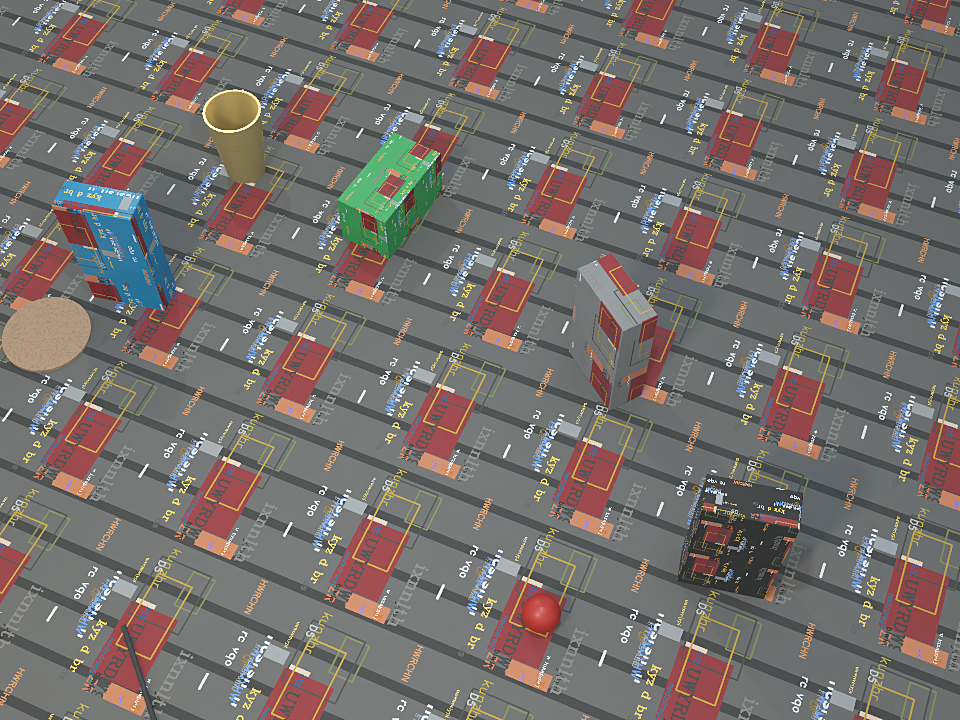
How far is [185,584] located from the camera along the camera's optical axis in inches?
50.39

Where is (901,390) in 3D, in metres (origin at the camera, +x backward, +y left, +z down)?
(-1.400, -0.479, 0.035)

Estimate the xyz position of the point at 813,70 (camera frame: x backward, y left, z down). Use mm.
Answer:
(-1667, -451, -392)

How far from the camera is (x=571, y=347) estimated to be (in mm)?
1415

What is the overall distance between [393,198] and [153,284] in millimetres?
295

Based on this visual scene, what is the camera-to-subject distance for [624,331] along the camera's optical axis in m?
1.251

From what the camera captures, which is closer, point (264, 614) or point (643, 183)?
point (264, 614)

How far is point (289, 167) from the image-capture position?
1580 millimetres

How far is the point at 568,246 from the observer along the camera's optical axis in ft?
4.956

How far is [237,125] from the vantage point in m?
1.548

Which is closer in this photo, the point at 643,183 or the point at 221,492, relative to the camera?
the point at 221,492

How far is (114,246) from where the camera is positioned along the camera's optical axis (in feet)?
4.486

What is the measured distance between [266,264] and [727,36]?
0.716 m

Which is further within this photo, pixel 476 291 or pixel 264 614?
pixel 476 291

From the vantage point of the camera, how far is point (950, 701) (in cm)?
121.2

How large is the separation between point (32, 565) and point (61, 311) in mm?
321

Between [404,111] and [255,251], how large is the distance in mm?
290
